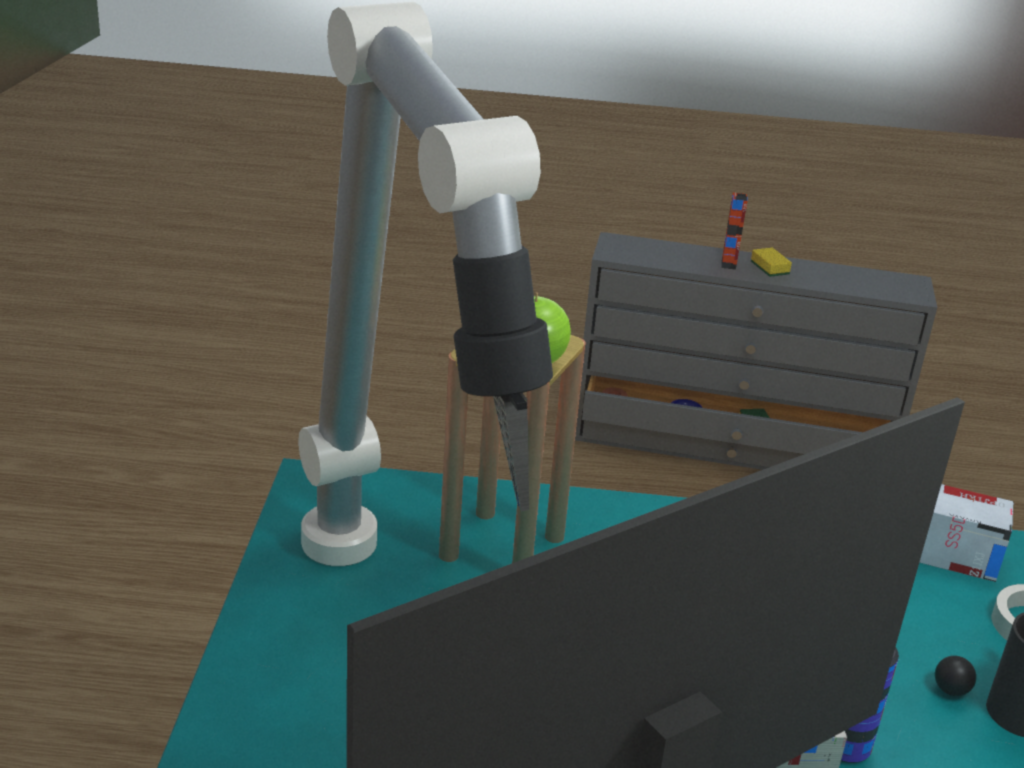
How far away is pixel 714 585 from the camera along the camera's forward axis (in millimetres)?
945

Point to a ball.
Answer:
(955, 675)

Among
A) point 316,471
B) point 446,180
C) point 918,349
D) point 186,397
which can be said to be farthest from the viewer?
point 186,397

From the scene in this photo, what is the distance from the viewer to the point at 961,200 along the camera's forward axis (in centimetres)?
512.6

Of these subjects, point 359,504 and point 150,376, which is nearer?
point 359,504

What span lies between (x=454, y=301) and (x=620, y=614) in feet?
10.602

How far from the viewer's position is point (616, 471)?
3.336 meters

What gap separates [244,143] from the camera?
5.133 metres

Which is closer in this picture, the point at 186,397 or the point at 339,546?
the point at 339,546

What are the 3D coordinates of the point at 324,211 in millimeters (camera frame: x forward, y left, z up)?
(4619, 658, 606)

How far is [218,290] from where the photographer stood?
4.046 meters

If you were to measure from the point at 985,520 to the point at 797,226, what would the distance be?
3.334 metres

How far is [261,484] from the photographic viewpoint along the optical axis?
125.33 inches

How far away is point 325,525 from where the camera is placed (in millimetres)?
1532

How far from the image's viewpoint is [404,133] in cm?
535.0

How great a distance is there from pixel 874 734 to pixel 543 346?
0.566 m

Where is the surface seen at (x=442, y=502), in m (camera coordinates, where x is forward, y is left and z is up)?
(1.524, 0.080, -0.137)

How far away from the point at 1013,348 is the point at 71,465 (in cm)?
278.1
